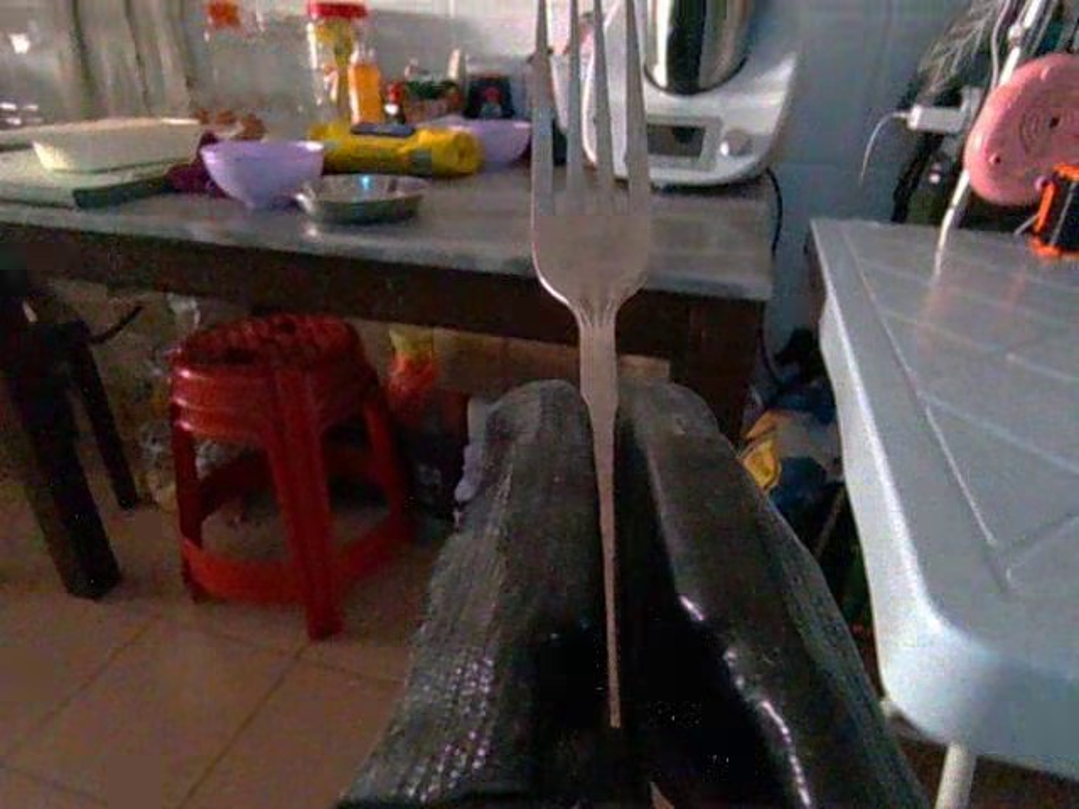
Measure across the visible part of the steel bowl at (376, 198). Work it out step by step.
Actual span ≈ 13.3 cm
Opposite edges: (297, 198), (420, 198)
Span in the image = 420 - 297 = 123 px
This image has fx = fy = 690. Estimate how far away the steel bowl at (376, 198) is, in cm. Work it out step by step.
Distance = focal length × actual span / span in the image = 690 × 13.3 / 123 = 74.6 cm
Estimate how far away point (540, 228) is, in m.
0.13
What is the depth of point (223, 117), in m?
1.26
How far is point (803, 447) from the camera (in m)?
0.90
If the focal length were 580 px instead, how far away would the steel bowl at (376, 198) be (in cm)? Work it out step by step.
Distance = focal length × actual span / span in the image = 580 × 13.3 / 123 = 62.7 cm
